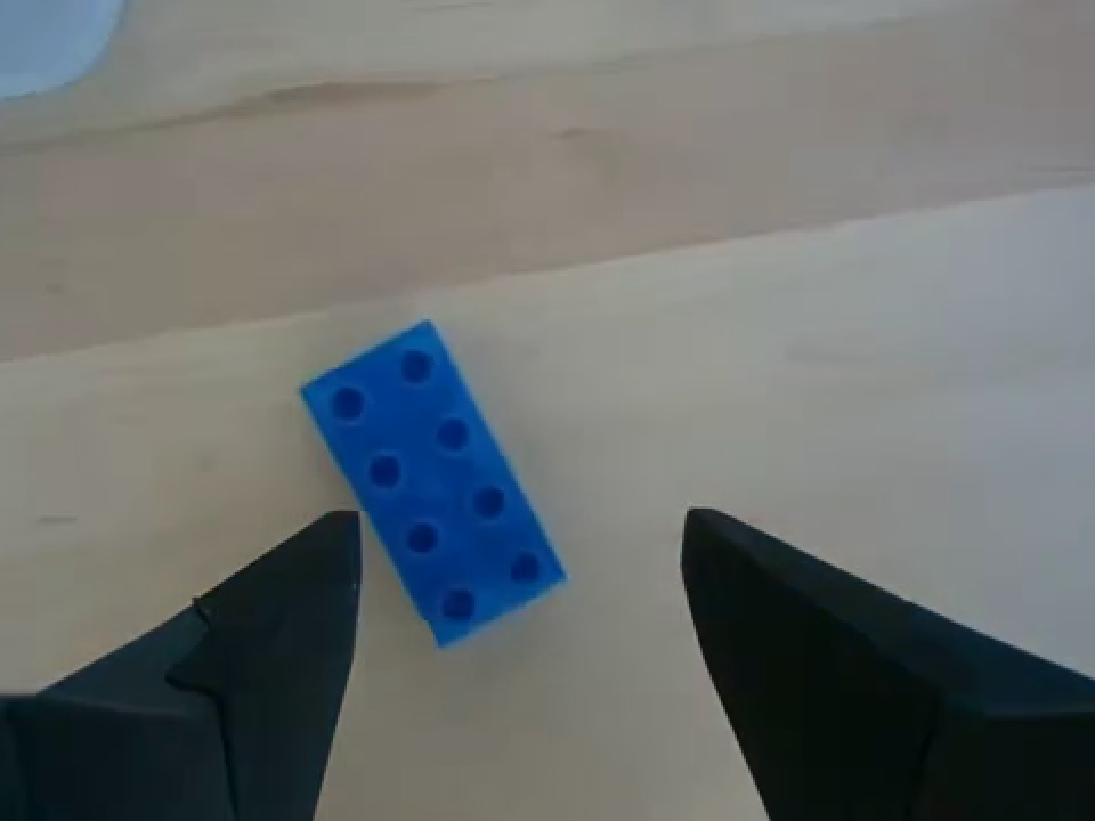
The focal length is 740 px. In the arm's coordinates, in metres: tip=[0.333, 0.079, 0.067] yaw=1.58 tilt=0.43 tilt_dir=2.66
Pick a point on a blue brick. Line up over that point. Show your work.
Blue brick: at (436, 477)
Spot straight below the gripper: (441, 512)
Offset right in the picture ≈ -0.001 m
Offset up in the picture ≈ 0.008 m
Picture right, in the arm's axes = (cos(yaw), sin(yaw)) = (cos(1.58), sin(1.58)) = (-0.009, 1.000)
Picture up, in the arm's axes = (-sin(yaw), cos(yaw)) = (-1.000, -0.009)
Move = offset right * picture right + offset up * picture up = -0.001 * (-0.009, 1.000) + 0.008 * (-1.000, -0.009) = (-0.008, -0.001) m
Target = tip + move = (0.333, 0.079) + (-0.008, -0.001) = (0.325, 0.078) m
Distance to move = sqrt((-0.008)^2 + (-0.001)^2) = 0.008 m
Lined up already (within 0.02 m)? 0.008 < 0.02, so yes
